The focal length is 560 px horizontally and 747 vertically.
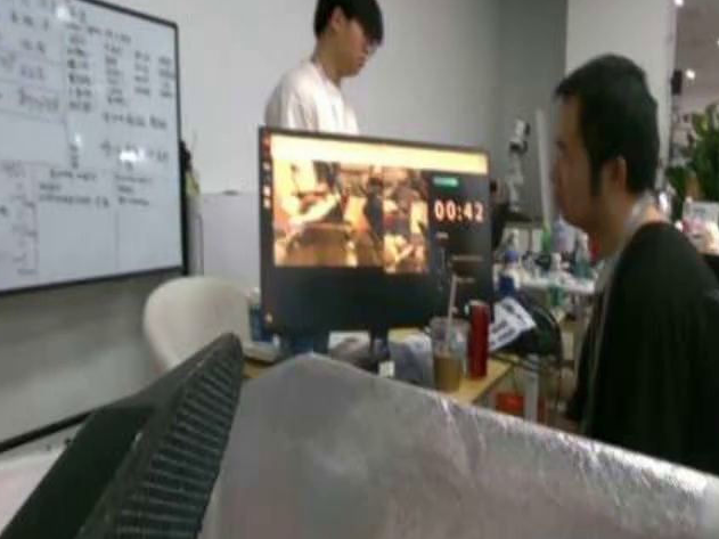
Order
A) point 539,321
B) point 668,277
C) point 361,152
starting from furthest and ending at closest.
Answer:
1. point 539,321
2. point 361,152
3. point 668,277

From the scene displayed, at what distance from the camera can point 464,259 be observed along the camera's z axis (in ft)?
4.990

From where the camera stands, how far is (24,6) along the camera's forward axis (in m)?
2.265

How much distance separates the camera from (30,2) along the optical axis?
89.80 inches

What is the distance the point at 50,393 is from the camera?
8.770 feet

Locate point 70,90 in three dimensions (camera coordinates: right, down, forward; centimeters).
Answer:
(-117.7, -54.9, 242.4)

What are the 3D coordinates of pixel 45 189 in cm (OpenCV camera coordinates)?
(-124.4, -23.7, 236.2)

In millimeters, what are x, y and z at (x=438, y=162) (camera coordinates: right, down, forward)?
(213, -215, 1488)

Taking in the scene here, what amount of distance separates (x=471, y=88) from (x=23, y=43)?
4.457 metres

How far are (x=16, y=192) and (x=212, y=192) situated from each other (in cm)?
107.7

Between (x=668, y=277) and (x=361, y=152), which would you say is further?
(x=361, y=152)

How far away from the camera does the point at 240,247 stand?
3155mm

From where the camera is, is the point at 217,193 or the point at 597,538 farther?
the point at 217,193

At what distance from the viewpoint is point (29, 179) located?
2.309m

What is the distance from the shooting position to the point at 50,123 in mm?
2367

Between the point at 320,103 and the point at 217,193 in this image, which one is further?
the point at 217,193

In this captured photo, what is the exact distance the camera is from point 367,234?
1450mm

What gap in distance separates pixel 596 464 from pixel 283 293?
118.9 centimetres

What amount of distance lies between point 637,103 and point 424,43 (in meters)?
4.241

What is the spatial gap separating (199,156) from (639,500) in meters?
3.108

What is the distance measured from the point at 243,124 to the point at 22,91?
1.275 m

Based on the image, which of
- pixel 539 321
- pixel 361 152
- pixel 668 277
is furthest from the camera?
pixel 539 321

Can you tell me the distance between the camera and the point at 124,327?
297.8 cm
